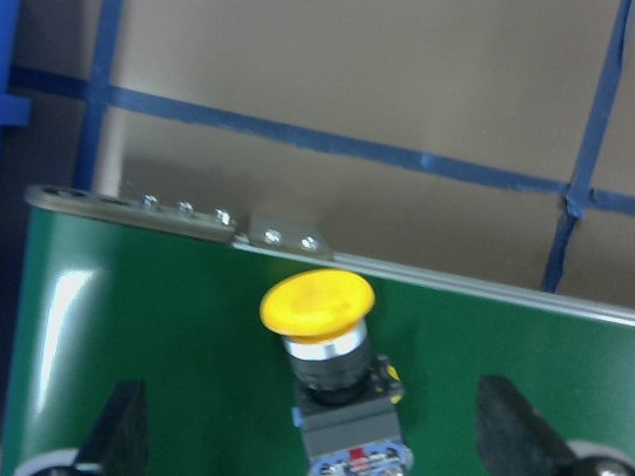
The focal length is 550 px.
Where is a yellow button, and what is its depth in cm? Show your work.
Position in the image: (316, 304)
Opposite edges: (261, 319), (371, 291)
Size in pixels = sqrt((371 - 261)^2 + (319 - 291)^2) = 114 px
Physical size: about 4.3 cm
Distance from the camera = focal length * physical size / size in pixels = 550 * 4.3 / 114 = 20.7 cm
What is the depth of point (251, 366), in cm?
21.0
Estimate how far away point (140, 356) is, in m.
0.210
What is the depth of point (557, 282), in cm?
28.0
